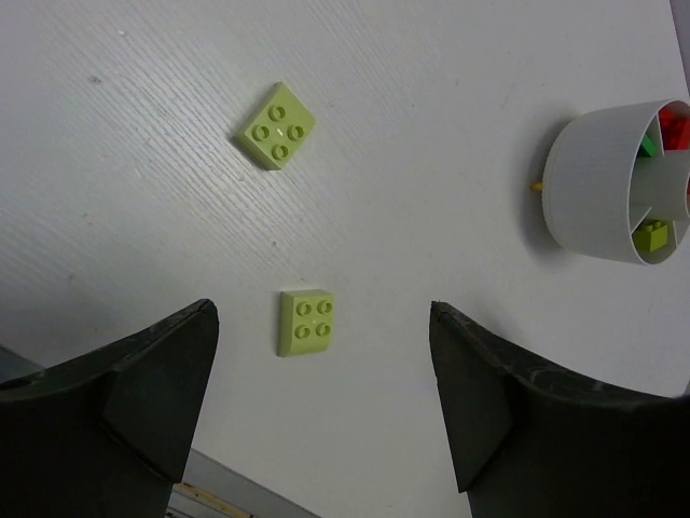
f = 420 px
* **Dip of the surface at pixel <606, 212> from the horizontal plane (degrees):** 90°
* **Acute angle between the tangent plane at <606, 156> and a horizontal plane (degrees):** 88°
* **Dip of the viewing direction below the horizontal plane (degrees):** 56°
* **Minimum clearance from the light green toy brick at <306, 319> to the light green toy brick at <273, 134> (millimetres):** 80mm
